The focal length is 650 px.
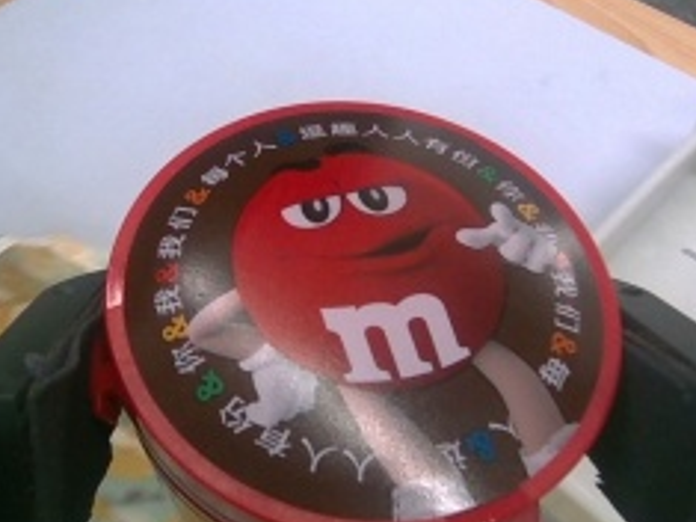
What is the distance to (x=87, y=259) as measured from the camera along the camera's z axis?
24.9 centimetres

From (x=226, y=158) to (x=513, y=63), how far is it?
305mm

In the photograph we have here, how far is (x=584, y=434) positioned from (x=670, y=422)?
1.2 centimetres

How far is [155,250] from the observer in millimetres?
80

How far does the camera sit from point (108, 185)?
31.9cm

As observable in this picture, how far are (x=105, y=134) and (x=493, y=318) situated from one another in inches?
12.07

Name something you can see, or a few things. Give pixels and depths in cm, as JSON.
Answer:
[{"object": "red-lidded candy tub", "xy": [362, 327], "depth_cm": 7.8}]

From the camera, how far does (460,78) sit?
0.356 meters

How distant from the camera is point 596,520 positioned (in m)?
0.205

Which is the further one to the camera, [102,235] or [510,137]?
[510,137]

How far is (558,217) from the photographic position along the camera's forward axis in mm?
91

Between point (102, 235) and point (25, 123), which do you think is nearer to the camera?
point (102, 235)

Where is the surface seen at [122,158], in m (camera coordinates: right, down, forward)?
(-0.118, -0.054, 0.329)

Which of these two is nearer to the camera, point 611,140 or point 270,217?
point 270,217

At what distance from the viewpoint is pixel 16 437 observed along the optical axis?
6.3 centimetres

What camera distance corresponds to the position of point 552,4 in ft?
1.282

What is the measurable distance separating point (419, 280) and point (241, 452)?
3.1cm

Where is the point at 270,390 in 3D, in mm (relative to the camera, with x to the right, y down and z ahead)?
(-9, 15, 72)
